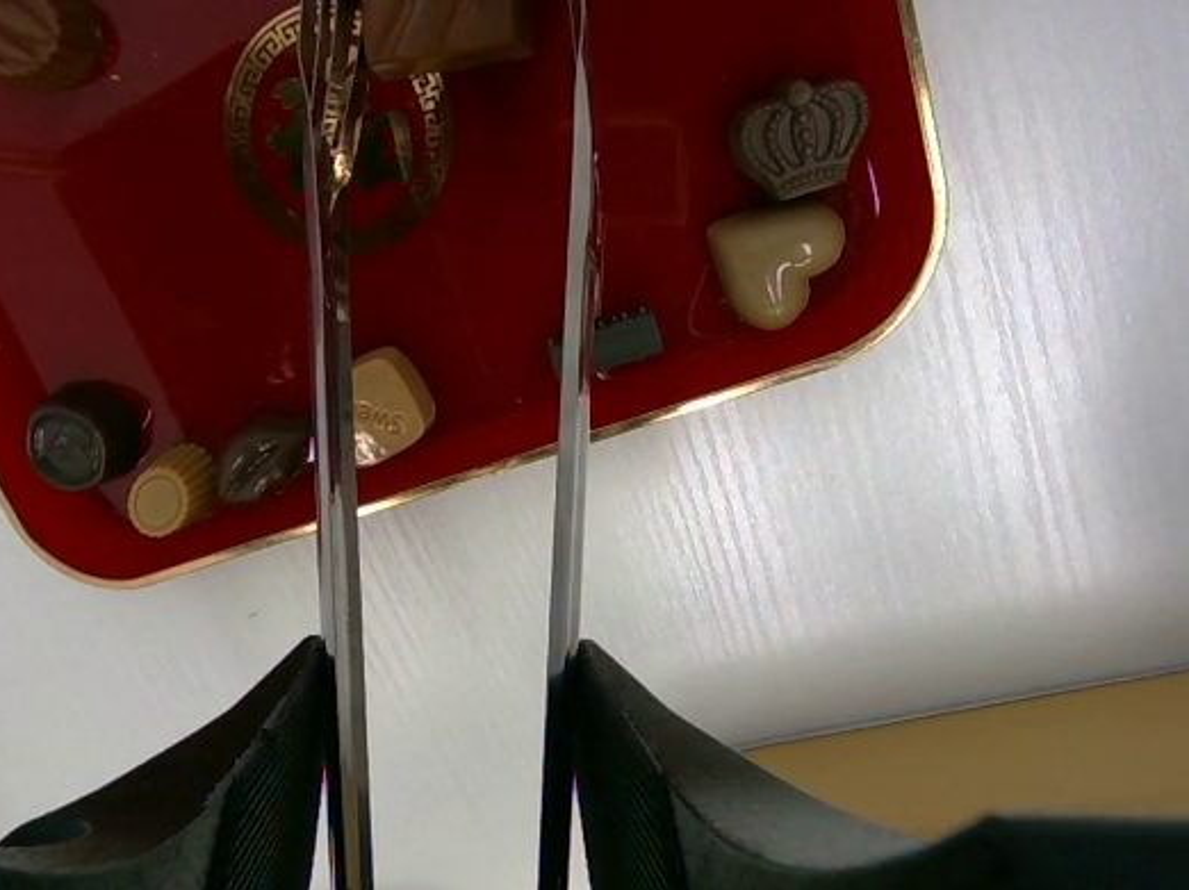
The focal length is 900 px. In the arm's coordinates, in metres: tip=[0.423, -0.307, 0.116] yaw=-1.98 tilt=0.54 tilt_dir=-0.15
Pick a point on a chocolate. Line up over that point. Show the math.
Chocolate: at (267, 456)
Going straight down, the gripper lands at: (506, 496)
Gap right in the picture ≈ -0.062 m
Gap up in the picture ≈ 0.011 m
Picture right, in the arm's axes = (cos(yaw), sin(yaw)) = (cos(-1.98), sin(-1.98)) = (-0.398, -0.917)
Picture up, in the arm's axes = (-sin(yaw), cos(yaw)) = (0.917, -0.398)
Move = gap right × picture right + gap up × picture up = -0.062 × (-0.398, -0.917) + 0.011 × (0.917, -0.398) = (0.035, 0.052) m
Target = tip + move = (0.423, -0.307) + (0.035, 0.052) = (0.458, -0.255) m
Length of the move = √(0.035² + 0.052²) = 0.063 m
Lined up to begin with (within 0.02 m)? 0.063 ≥ 0.02, so no
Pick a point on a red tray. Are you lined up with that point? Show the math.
Red tray: at (99, 228)
Going straight down, the gripper lands at: (506, 496)
Gap right in the picture ≈ -0.107 m
Gap up in the picture ≈ 0.067 m
Picture right, in the arm's axes = (cos(yaw), sin(yaw)) = (cos(-1.98), sin(-1.98)) = (-0.398, -0.917)
Picture up, in the arm's axes = (-sin(yaw), cos(yaw)) = (0.917, -0.398)
Move = gap right × picture right + gap up × picture up = -0.107 × (-0.398, -0.917) + 0.067 × (0.917, -0.398) = (0.104, 0.071) m
Target = tip + move = (0.423, -0.307) + (0.104, 0.071) = (0.527, -0.236) m
Length of the move = √(0.104² + 0.071²) = 0.126 m
Lined up (within 0.02 m)? 0.126 ≥ 0.02, so no
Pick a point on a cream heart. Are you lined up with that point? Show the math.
Cream heart: at (768, 251)
Going straight down, the gripper lands at: (506, 496)
Gap right in the picture ≈ 0.057 m
Gap up in the picture ≈ 0.064 m
Picture right, in the arm's axes = (cos(yaw), sin(yaw)) = (cos(-1.98), sin(-1.98)) = (-0.398, -0.917)
Picture up, in the arm's axes = (-sin(yaw), cos(yaw)) = (0.917, -0.398)
Move = gap right × picture right + gap up × picture up = 0.057 × (-0.398, -0.917) + 0.064 × (0.917, -0.398) = (0.036, -0.078) m
Target = tip + move = (0.423, -0.307) + (0.036, -0.078) = (0.459, -0.385) m
Length of the move = √(0.036² + (-0.078)²) = 0.086 m
Lined up (within 0.02 m)? 0.086 ≥ 0.02, so no
